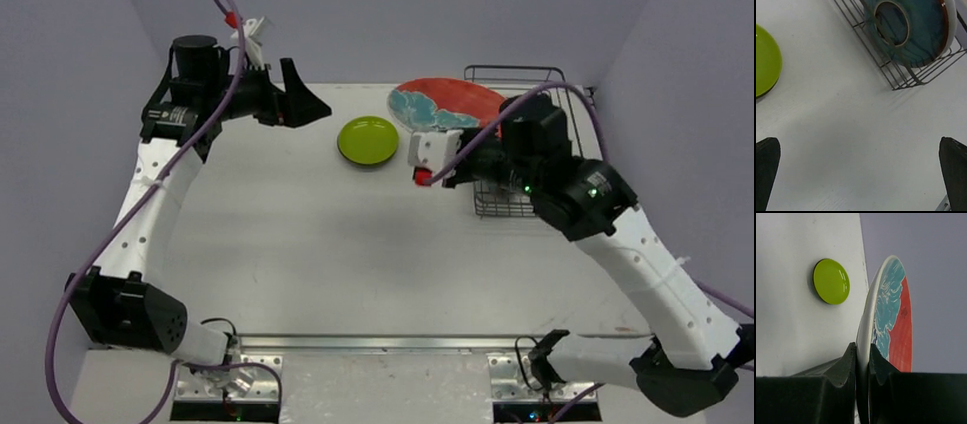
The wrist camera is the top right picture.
Q1. Is the point at (954, 60) less than 200 cm out from the lens? Return a boolean.
A1. true

Q2. how far away is the dark blue plate located at (907, 13) from the camera in this shot
A2. 49.0 cm

Q3. The point at (832, 139) — depth?
A3. 52.0 cm

Q4. In this image, which is closer: the point at (902, 145) or the point at (778, 137)?
A4. the point at (778, 137)

Q5. depth of the point at (789, 202)
A5. 44.7 cm

